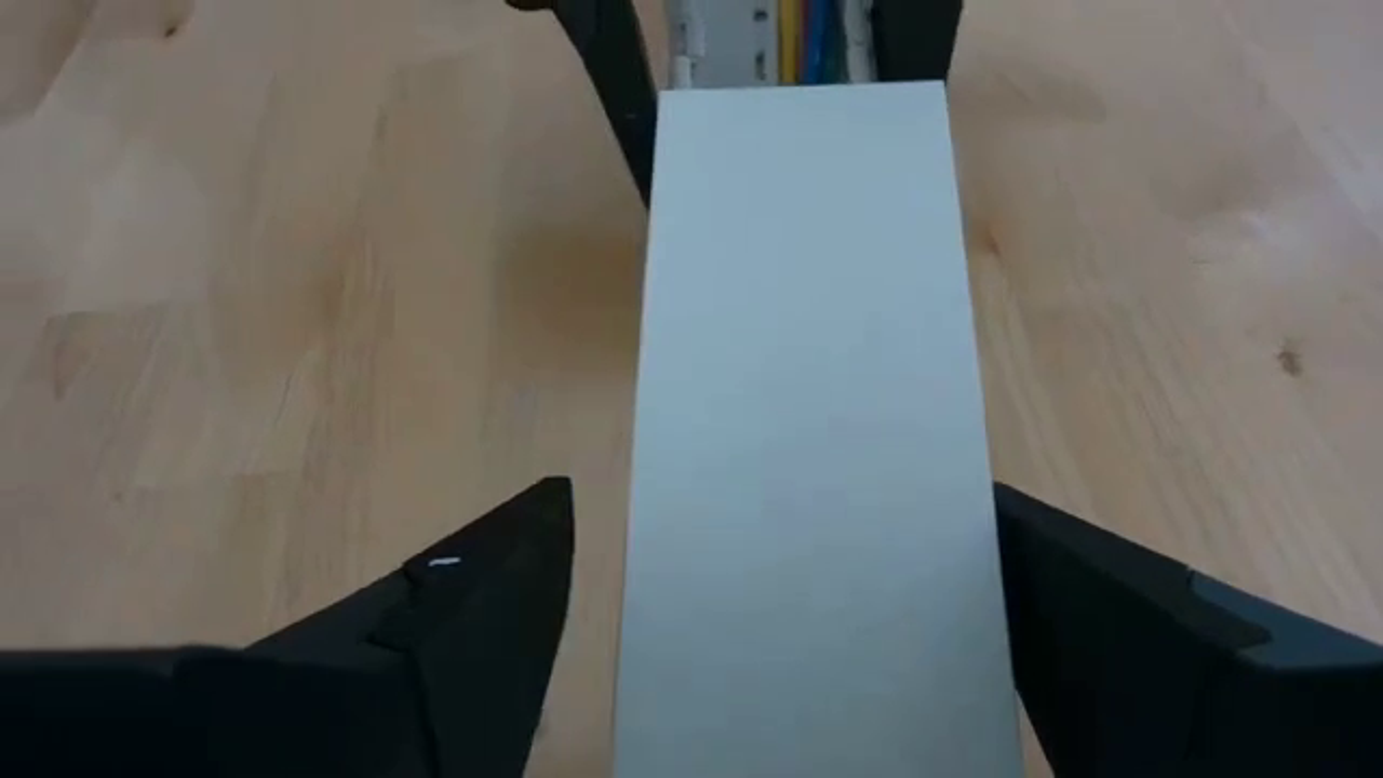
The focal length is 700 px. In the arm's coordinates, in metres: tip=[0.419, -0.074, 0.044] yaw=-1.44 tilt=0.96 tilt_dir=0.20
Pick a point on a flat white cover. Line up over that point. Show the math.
Flat white cover: pixel (811, 390)
Spot straight below the gripper: (767, 511)
Error right in the picture: about 0.007 m
Error up in the picture: about 0.007 m
Picture right, in the arm's axes = (cos(yaw), sin(yaw)) = (cos(-1.44), sin(-1.44)) = (0.130, -0.991)
Picture up, in the arm's axes = (-sin(yaw), cos(yaw)) = (0.991, 0.130)
Move = error right * picture right + error up * picture up = 0.007 * (0.130, -0.991) + 0.007 * (0.991, 0.130) = (0.008, -0.006) m
Target = tip + move = (0.419, -0.074) + (0.008, -0.006) = (0.427, -0.080) m
Distance to move = sqrt(0.008^2 + (-0.006)^2) = 0.010 m
Already lined up (within 0.02 m)? 0.010 < 0.02, so yes
